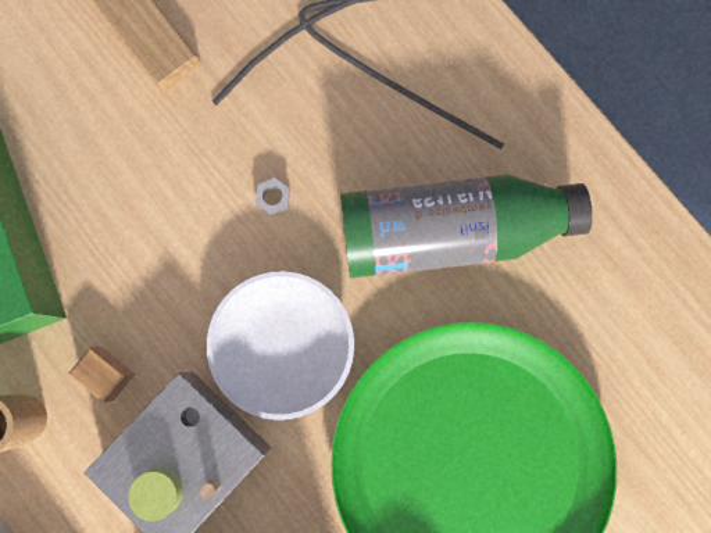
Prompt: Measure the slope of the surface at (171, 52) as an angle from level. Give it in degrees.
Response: 0 degrees.

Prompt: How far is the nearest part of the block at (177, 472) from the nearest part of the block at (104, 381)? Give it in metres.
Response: 0.022 m.

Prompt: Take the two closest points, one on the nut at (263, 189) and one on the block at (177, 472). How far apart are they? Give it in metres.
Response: 0.105 m.

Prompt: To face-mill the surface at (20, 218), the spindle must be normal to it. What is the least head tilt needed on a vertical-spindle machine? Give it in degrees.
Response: 90 degrees.

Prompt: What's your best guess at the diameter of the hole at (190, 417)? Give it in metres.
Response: 0.011 m.

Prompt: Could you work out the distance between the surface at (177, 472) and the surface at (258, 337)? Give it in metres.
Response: 0.090 m.

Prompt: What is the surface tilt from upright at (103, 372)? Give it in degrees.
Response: 89 degrees.

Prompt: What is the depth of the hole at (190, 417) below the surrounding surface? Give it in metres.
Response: 0.013 m.

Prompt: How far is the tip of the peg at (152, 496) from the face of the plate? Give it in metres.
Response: 0.016 m.

